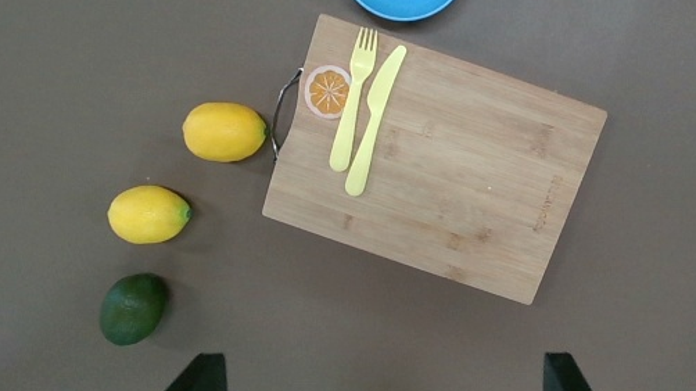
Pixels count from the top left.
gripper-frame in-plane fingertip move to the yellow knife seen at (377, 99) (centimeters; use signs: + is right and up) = [-4, 9]
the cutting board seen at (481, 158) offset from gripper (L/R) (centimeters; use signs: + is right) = 8
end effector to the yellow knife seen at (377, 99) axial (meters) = 0.43
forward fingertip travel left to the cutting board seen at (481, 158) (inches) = 17
